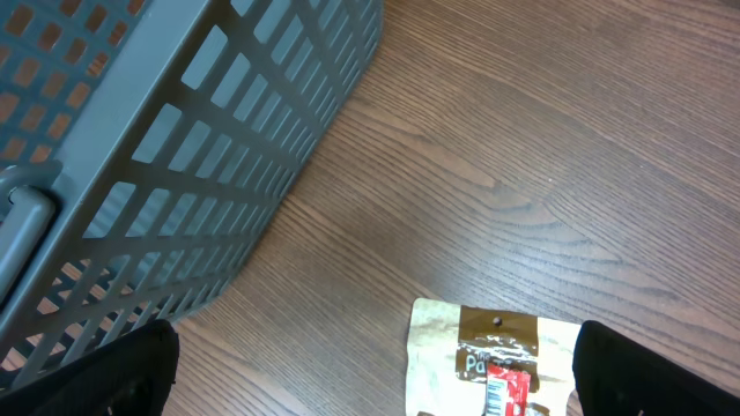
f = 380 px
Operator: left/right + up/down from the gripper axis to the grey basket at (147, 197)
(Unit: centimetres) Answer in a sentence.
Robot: Go 9.7 cm to the left and 0.5 cm up.
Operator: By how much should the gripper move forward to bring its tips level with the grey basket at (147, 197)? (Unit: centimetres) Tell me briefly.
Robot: 7.8 cm forward.
